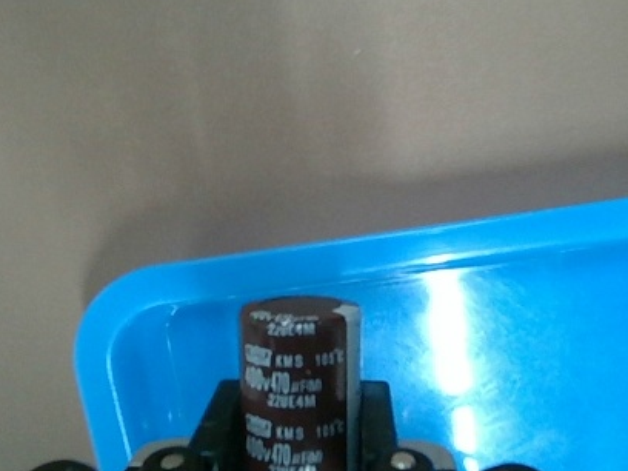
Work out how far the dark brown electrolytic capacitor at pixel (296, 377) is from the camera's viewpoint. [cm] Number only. 13.3
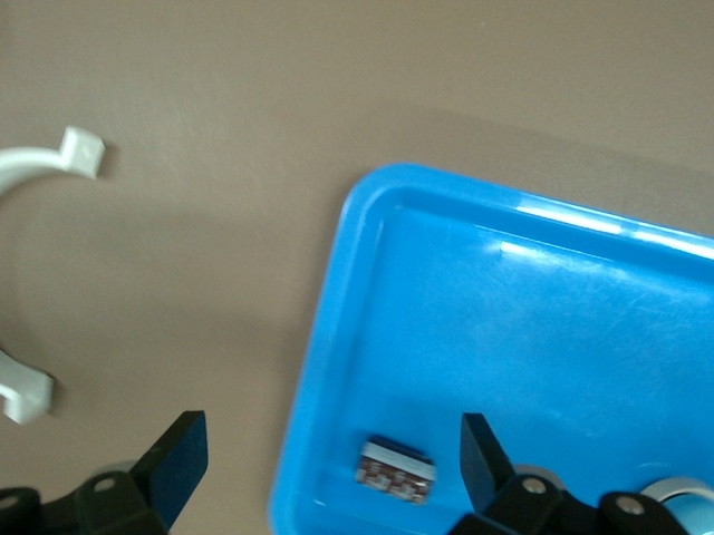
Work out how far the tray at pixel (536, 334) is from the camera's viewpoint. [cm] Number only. 28.1
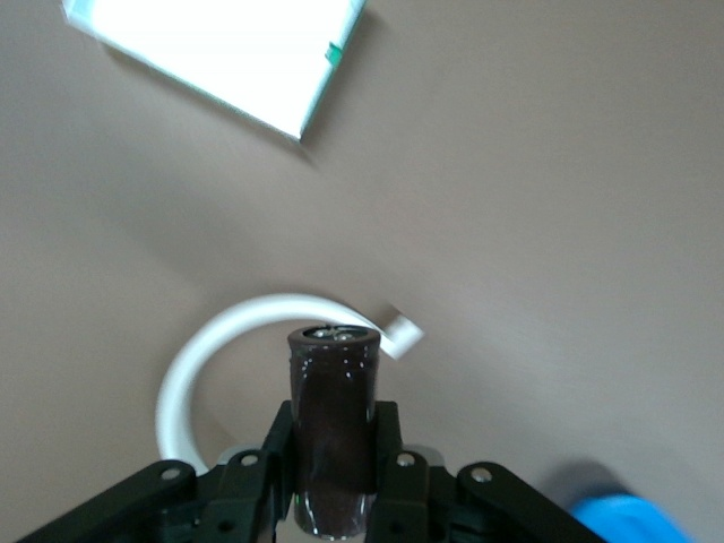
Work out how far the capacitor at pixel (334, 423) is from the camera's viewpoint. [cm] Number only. 13.0
